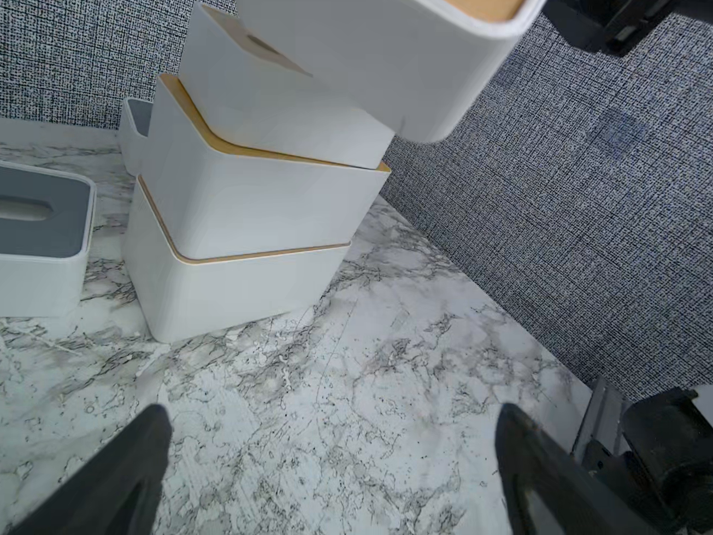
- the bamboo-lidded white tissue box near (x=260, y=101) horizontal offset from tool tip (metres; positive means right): -0.043
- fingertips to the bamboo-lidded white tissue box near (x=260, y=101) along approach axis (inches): 7.6
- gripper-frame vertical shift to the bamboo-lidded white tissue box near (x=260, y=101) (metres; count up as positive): 0.039
